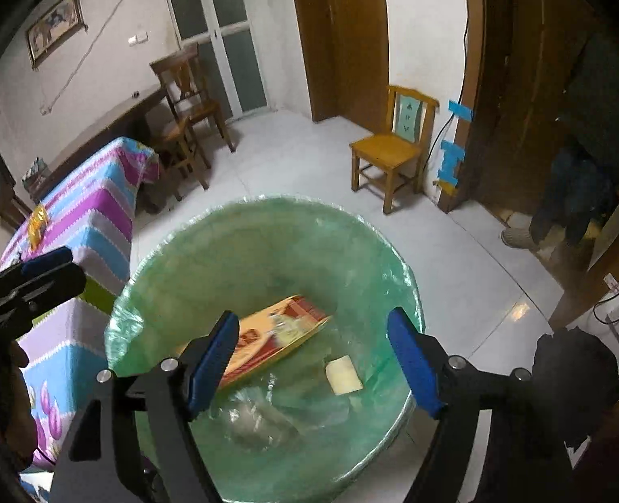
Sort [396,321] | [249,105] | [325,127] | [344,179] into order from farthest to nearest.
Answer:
[249,105] → [325,127] → [344,179] → [396,321]

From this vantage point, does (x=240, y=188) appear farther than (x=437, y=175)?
Yes

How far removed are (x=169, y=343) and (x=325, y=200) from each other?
42.98 inches

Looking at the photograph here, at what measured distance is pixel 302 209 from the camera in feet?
0.674

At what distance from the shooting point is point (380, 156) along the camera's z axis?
3.048 ft

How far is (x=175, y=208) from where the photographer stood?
4.450 feet

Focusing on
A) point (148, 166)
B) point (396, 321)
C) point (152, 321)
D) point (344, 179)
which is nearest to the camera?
point (396, 321)

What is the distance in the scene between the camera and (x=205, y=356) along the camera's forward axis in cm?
7.4

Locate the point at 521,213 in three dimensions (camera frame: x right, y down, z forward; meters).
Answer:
(0.980, -0.181, 0.827)

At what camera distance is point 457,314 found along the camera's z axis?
76.4 centimetres

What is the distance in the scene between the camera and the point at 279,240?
232 mm

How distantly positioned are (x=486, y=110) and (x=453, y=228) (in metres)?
0.557

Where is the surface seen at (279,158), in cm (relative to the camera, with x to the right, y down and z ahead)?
(-19.3, -60.2, 151.8)

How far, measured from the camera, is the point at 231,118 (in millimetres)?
2086

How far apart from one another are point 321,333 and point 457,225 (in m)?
1.037

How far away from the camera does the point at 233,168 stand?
1.529m

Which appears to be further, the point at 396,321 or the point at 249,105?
the point at 249,105

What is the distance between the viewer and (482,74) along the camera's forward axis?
0.532 metres

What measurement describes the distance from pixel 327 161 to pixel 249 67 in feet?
4.450

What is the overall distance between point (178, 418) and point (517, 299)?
113.3 centimetres

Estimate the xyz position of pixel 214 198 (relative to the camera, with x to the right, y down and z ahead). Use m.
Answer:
(-0.554, -0.310, 1.350)

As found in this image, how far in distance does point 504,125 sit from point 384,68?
2.000 ft
